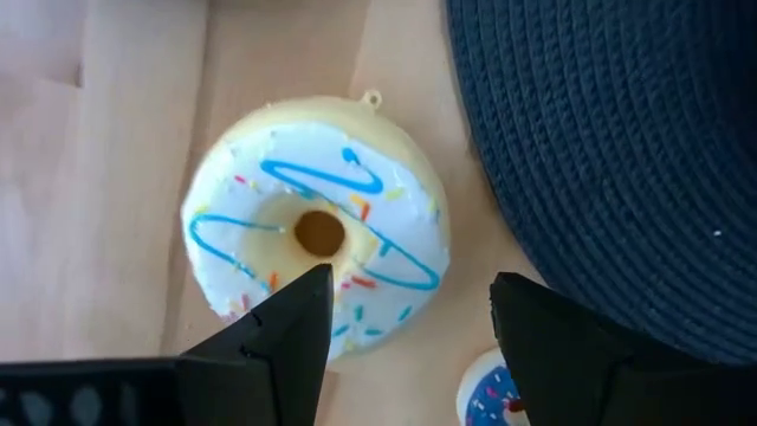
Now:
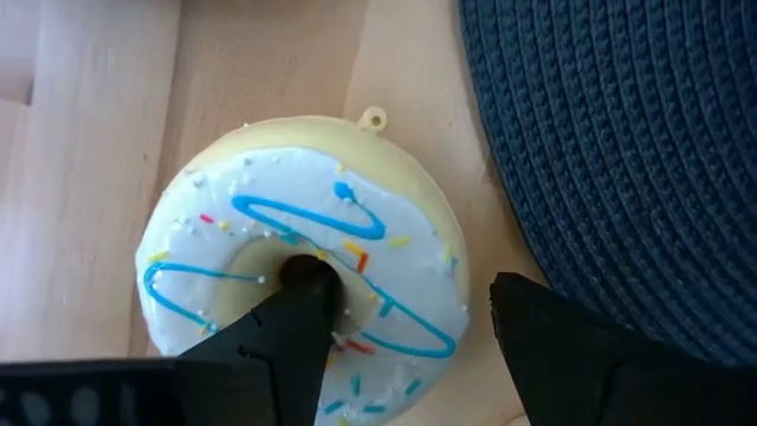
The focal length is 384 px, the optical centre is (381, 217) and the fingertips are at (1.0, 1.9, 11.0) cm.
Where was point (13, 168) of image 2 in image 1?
[68, 140]
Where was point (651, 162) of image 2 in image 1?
[603, 139]
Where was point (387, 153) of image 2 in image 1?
[383, 126]
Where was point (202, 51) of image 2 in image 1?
[227, 42]
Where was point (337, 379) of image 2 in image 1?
[344, 308]
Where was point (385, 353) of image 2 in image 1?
[382, 286]
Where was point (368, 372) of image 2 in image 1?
[369, 301]
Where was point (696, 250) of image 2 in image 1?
[638, 213]
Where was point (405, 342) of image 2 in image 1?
[399, 277]
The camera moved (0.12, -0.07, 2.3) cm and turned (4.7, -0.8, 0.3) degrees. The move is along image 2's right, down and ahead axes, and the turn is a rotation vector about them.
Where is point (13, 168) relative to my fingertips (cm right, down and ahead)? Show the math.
Match in image 1: (68, 140)
Lens distortion: small
Without the rotation = (68, 140) rotated by (-4.7, 0.8, -0.3) degrees = (80, 175)
Shift in x = 80 - 13 = 67 px
Pixels from centre = 80 - 381 = -301 px
Depth = (focal length * move right - pixels from centre * move ahead) / shift = (384 * 0.12 - (-301) * 2.3) / 67 = (46.08 - (-692.3)) / 67 = 738.38 / 67 = 11.0 cm
Right of the camera: about -10.7 cm
Down from the camera: about -1.4 cm
From the fingertips = (right, down, depth) - fingertips = (-10.7, -1.4, 11.0) - (1.0, 1.9, 11.0) = (-11.7, -3.3, 0.0) cm
Between the fingers? no
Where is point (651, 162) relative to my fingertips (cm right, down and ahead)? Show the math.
Match in image 1: (603, 139)
Lens distortion: small
Without the rotation = (603, 139) rotated by (-4.7, 0.8, -0.3) degrees = (607, 170)
Shift in x = 607 - 651 = -44 px
Pixels from centre = 607 - 381 = 226 px
Depth = (focal length * move right - pixels from centre * move ahead) / shift = (384 * 0.12 - 226 * 2.3) / (-44) = (46.08 - 519.8) / (-44) = -473.72 / (-44) = 10.8 cm
Right of the camera = (x - centre x) * depth / focal length = (651 - 381) * 10.8 / 384 = 7.6 cm
Down from the camera = (y - centre y) * depth / focal length = (162 - 217) * 10.8 / 384 = -1.5 cm
From the fingertips = (right, down, depth) - fingertips = (7.6, -1.5, 10.8) - (1.0, 1.9, 11.0) = (6.6, -3.4, -0.2) cm
Between the fingers? no
